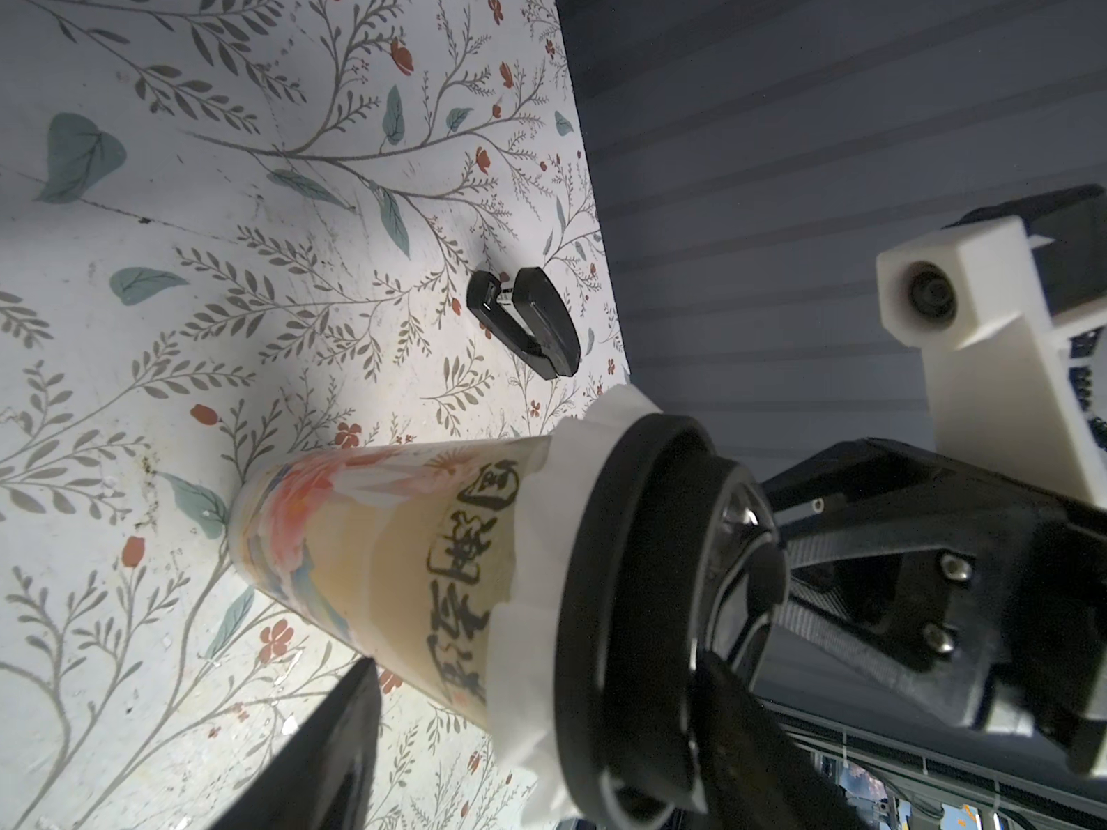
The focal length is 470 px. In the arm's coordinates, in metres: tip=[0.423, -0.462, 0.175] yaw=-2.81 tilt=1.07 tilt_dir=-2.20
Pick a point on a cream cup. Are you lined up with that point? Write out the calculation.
Cream cup: at (370, 543)
Spot straight below the gripper: (466, 656)
Gap right in the image ≈ 0.000 m
Gap up in the image ≈ 0.020 m
Image right, in the arm's axes = (cos(yaw), sin(yaw)) = (cos(-2.81), sin(-2.81)) = (-0.946, -0.326)
Image up, in the arm's axes = (-sin(yaw), cos(yaw)) = (0.326, -0.946)
Move = gap right × image right + gap up × image up = 0.000 × (-0.946, -0.326) + 0.020 × (0.326, -0.946) = (0.007, -0.019) m
Goal = tip + move = (0.423, -0.462) + (0.007, -0.019) = (0.430, -0.481) m
Distance to move = √(0.007² + (-0.019)²) = 0.02025 m
Lined up (within 0.02 m)? 0.02025 ≥ 0.02, so no
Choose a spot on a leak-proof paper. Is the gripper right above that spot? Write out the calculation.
Leak-proof paper: at (518, 682)
Spot straight below the gripper: (466, 656)
Gap right in the image ≈ -0.010 m (measured parallel to the ground, though from here the point appears right of the landing spot)
Gap up in the image ≈ 0.005 m (measured parallel to the ground, though from here the point appears below the landing spot)
Image right, in the arm's axes = (cos(yaw), sin(yaw)) = (cos(-2.81), sin(-2.81)) = (-0.946, -0.326)
Image up, in the arm's axes = (-sin(yaw), cos(yaw)) = (0.326, -0.946)
Move = gap right × image right + gap up × image up = -0.010 × (-0.946, -0.326) + 0.005 × (0.326, -0.946) = (0.011, -0.001) m
Goal = tip + move = (0.423, -0.462) + (0.011, -0.001) = (0.434, -0.463) m
Distance to move = √(0.011² + (-0.001)²) = 0.011 m
Lined up (within 0.02 m)? 0.011 < 0.02, so yes
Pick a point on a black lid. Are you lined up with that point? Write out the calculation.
Black lid: at (629, 608)
Spot straight below the gripper: (466, 656)
Gap right in the image ≈ -0.003 m
Gap up in the image ≈ 0.018 m
Image right, in the arm's axes = (cos(yaw), sin(yaw)) = (cos(-2.81), sin(-2.81)) = (-0.946, -0.326)
Image up, in the arm's axes = (-sin(yaw), cos(yaw)) = (0.326, -0.946)
Move = gap right × image right + gap up × image up = -0.003 × (-0.946, -0.326) + 0.018 × (0.326, -0.946) = (0.009, -0.016) m
Goal = tip + move = (0.423, -0.462) + (0.009, -0.016) = (0.432, -0.478) m
Distance to move = √(0.009² + (-0.016)²) = 0.018 m
Lined up (within 0.02 m)? 0.018 < 0.02, so yes
